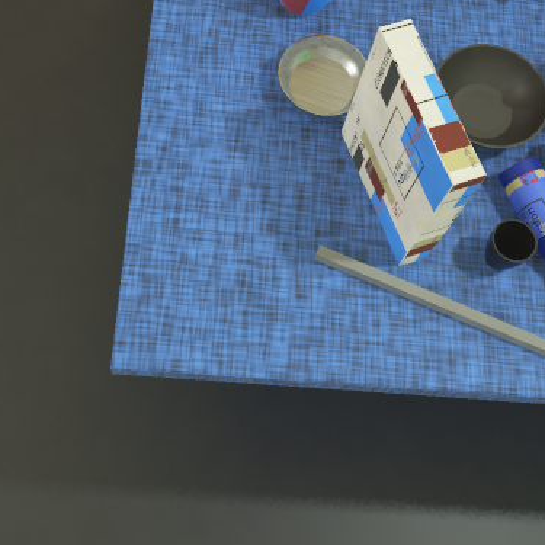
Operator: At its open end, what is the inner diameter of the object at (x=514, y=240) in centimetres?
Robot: 4.3 centimeters.
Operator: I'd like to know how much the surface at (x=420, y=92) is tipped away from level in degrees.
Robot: 1 degree.
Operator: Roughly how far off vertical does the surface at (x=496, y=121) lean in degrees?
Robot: 89 degrees.
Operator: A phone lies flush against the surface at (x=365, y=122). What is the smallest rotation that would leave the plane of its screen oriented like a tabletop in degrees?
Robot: 90 degrees.
